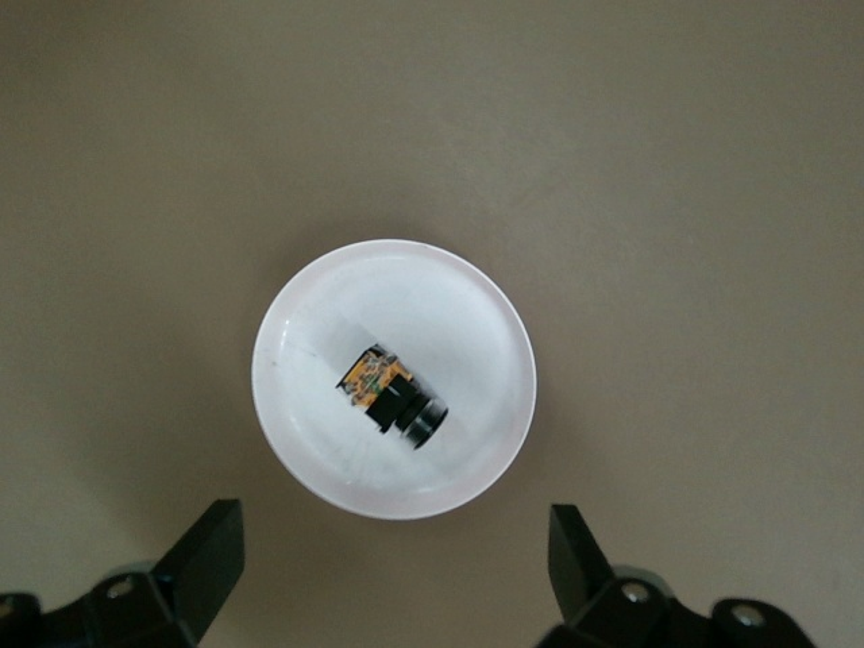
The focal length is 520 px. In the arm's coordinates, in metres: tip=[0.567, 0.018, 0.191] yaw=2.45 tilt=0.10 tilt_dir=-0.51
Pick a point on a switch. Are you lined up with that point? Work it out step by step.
Switch: pixel (393, 396)
Where the gripper would land: (443, 379)
Offset right in the image ≈ -0.029 m
Offset up in the image ≈ -0.004 m
Image right, in the arm's axes = (cos(yaw), sin(yaw)) = (cos(2.45), sin(2.45)) = (-0.770, 0.638)
Image up, in the arm's axes = (-sin(yaw), cos(yaw)) = (-0.638, -0.770)
Move = offset right × image right + offset up × image up = -0.029 × (-0.770, 0.638) + (-0.004) × (-0.638, -0.770) = (0.025, -0.015) m
Target = tip + move = (0.567, 0.018) + (0.025, -0.015) = (0.592, 0.003) m
Distance to move = √(0.025² + (-0.015)²) = 0.029 m
Lined up (within 0.02 m)? 0.029 ≥ 0.02, so no
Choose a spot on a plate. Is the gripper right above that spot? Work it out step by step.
Plate: pixel (332, 444)
Where the gripper would land: (443, 379)
Offset right in the image ≈ -0.077 m
Offset up in the image ≈ -0.048 m
Image right, in the arm's axes = (cos(yaw), sin(yaw)) = (cos(2.45), sin(2.45)) = (-0.770, 0.638)
Image up, in the arm's axes = (-sin(yaw), cos(yaw)) = (-0.638, -0.770)
Move = offset right × image right + offset up × image up = -0.077 × (-0.770, 0.638) + (-0.048) × (-0.638, -0.770) = (0.090, -0.012) m
Target = tip + move = (0.567, 0.018) + (0.090, -0.012) = (0.657, 0.006) m
Distance to move = √(0.090² + (-0.012)²) = 0.091 m
Lined up (within 0.02 m)? 0.091 ≥ 0.02, so no
